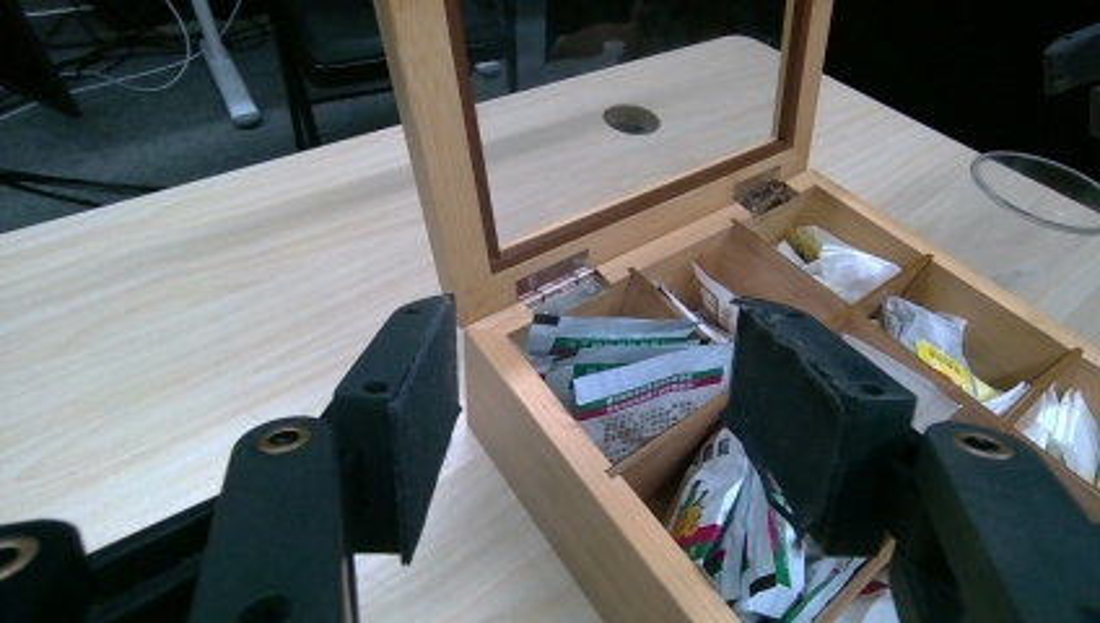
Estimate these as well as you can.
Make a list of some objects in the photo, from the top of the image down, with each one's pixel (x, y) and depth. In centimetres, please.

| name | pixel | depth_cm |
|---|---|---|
| black chair | [330, 50] | 97.9 |
| wooden tea box | [587, 193] | 24.4 |
| tea bag packet | [844, 268] | 27.3 |
| tea bag packet | [719, 305] | 26.6 |
| tea bag packet | [559, 336] | 21.3 |
| tea bag packet | [935, 338] | 26.1 |
| tea bag packet | [561, 375] | 21.5 |
| tea bag packet | [932, 406] | 21.7 |
| tea bag packet | [621, 408] | 20.3 |
| tea bag packet | [709, 489] | 19.5 |
| tea bag packet | [727, 564] | 17.3 |
| tea bag packet | [771, 569] | 17.7 |
| tea bag packet | [823, 580] | 18.4 |

